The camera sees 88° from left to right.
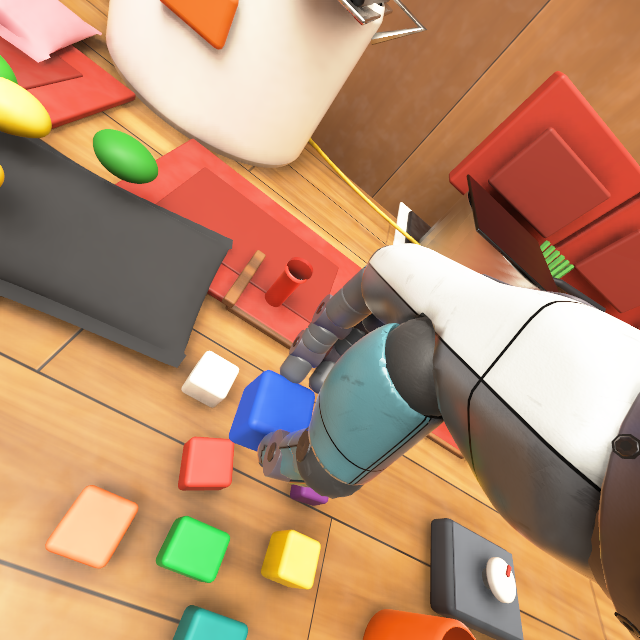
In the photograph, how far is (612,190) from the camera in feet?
2.666

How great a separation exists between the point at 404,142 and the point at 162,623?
1263mm

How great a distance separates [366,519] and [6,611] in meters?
0.327

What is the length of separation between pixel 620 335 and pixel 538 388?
21 millimetres

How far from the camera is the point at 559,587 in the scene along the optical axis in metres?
0.539

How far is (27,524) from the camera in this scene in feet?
0.800

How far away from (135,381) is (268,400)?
0.662 ft

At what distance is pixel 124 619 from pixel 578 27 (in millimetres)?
1391

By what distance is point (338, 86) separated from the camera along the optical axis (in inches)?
23.50

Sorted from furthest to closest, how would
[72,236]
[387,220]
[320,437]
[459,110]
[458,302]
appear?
[459,110] > [387,220] > [72,236] > [320,437] > [458,302]

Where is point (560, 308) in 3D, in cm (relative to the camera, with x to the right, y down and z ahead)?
(5.3, -0.3, 7.3)

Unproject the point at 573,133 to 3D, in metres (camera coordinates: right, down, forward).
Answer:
(0.582, -0.428, 0.755)

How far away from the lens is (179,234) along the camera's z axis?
0.411 meters

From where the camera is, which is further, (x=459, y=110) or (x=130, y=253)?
(x=459, y=110)

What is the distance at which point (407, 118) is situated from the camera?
106.1 centimetres

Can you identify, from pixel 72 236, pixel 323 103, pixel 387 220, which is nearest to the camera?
pixel 72 236

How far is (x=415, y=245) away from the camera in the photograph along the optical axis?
14.5 cm

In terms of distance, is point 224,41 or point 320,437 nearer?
point 320,437

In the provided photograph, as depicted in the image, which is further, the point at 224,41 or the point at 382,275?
the point at 224,41

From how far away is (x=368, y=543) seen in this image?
388 mm

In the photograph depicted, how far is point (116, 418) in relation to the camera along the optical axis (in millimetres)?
308

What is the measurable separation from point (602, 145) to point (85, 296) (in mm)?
1052

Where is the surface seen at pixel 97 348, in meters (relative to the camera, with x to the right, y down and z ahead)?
(-0.222, 0.028, 0.328)
